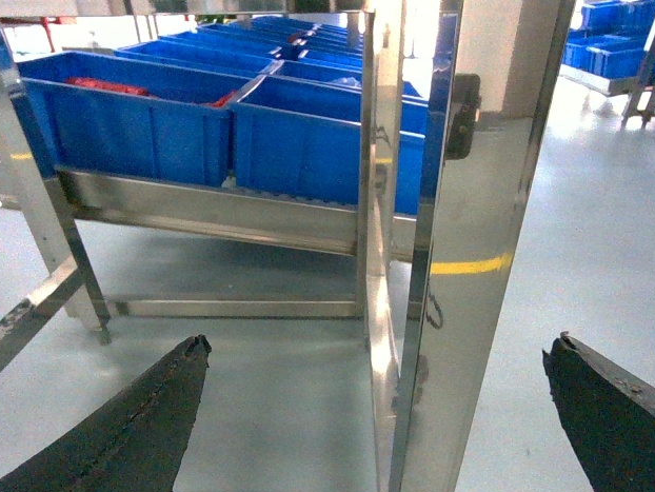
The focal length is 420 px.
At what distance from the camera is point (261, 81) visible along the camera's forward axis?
1001mm

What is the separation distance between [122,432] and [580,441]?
8.9cm

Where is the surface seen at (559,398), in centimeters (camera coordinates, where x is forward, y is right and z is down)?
(9.2, 5.2, 3.4)

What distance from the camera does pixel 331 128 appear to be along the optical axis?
822mm

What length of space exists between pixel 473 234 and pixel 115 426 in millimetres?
162

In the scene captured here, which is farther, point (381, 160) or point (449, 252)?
point (381, 160)

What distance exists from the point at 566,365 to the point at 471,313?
0.418ft

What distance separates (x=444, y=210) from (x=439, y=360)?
9.2 centimetres

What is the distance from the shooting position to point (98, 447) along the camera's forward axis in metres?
0.068

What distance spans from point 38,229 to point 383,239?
2.162ft

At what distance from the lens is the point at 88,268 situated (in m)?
0.815

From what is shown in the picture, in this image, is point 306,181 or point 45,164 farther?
point 306,181

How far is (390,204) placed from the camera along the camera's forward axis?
74.1 cm

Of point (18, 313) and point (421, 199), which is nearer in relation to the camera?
point (421, 199)

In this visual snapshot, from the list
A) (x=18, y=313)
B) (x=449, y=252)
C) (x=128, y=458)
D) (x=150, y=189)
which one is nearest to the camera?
(x=128, y=458)

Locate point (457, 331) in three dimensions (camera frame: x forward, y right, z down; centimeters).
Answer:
(22.0, 6.9, 4.5)

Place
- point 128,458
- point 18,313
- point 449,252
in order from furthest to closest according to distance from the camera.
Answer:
point 18,313, point 449,252, point 128,458

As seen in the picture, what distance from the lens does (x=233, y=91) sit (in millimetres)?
1062

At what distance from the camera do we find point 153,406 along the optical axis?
0.079 meters

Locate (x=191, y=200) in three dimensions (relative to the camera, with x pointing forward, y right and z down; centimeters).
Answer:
(84.1, -27.0, -8.9)

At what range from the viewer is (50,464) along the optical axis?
0.214 feet

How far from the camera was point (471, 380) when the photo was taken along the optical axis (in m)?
0.238

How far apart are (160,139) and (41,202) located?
9.25 inches
